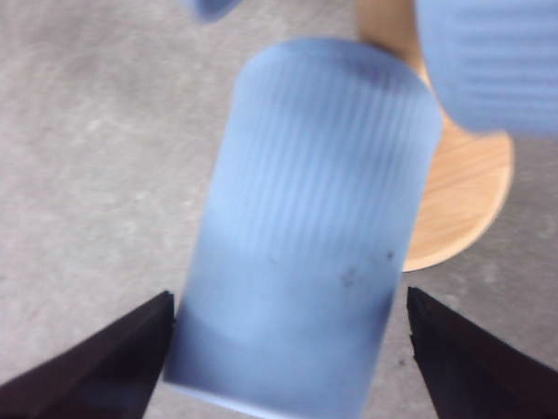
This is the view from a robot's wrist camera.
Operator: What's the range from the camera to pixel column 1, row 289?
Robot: 32.5 centimetres
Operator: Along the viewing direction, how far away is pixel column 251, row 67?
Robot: 12.4 centimetres
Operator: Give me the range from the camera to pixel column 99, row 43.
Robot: 35.3 centimetres
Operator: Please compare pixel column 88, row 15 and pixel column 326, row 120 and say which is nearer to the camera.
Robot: pixel column 326, row 120
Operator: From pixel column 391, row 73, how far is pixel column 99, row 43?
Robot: 32.0 centimetres
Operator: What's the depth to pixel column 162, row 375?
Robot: 11.4 centimetres
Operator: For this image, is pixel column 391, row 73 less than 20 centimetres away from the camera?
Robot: yes
